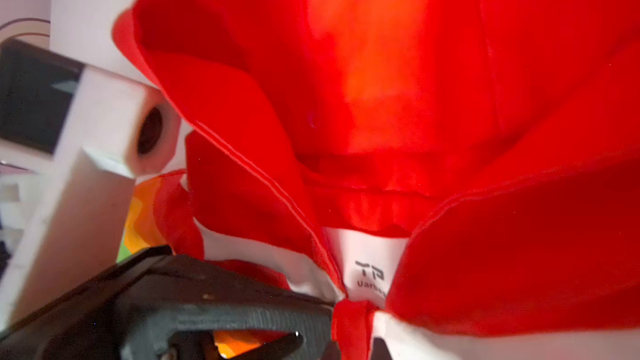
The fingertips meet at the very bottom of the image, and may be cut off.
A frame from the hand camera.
Tell me how far the end effector's fingertips are from the white label near (x=367, y=255). Use centimetres. Round it.
4 cm
